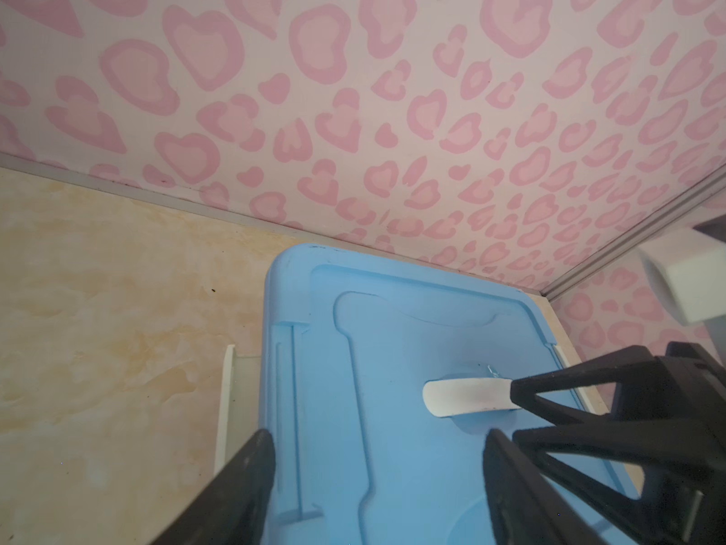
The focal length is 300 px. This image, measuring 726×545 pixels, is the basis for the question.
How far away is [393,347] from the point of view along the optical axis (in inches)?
9.13

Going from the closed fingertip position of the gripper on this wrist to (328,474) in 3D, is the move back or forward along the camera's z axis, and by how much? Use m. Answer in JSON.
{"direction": "forward", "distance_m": 0.069}

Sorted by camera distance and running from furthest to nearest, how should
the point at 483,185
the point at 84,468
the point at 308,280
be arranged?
the point at 483,185, the point at 84,468, the point at 308,280

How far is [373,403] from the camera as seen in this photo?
198 mm

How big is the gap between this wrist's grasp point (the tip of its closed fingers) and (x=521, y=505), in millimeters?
42

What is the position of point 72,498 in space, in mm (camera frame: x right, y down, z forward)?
(-217, 159, 237)

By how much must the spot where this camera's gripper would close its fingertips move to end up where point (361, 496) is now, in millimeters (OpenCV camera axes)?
(-4, 62, 69)

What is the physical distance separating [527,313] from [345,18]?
373mm

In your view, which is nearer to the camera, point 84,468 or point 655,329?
point 84,468

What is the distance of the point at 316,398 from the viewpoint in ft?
0.60

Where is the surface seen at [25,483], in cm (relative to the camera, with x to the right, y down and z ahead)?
(-24.5, 14.4, 23.1)

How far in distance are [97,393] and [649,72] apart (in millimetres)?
763

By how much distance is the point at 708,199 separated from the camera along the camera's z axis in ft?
1.98

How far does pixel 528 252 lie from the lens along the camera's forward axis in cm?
70.8

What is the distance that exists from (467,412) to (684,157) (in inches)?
27.49

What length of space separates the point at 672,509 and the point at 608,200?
66.1 cm

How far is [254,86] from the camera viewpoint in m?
0.36

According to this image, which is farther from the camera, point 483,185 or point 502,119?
point 483,185

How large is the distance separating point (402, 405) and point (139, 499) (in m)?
0.23

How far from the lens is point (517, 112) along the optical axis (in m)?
0.44

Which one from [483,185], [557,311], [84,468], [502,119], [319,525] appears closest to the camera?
[319,525]

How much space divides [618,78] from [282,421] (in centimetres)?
59.2

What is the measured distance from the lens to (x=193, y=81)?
0.35 m

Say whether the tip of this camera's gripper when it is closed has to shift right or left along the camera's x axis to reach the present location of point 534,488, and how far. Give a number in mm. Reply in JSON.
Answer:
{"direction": "right", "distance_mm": 35}

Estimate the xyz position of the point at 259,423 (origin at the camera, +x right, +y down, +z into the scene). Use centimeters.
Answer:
(-5.7, 7.7, 17.0)

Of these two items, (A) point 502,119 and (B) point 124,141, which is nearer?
(B) point 124,141

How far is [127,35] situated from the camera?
1.015 ft
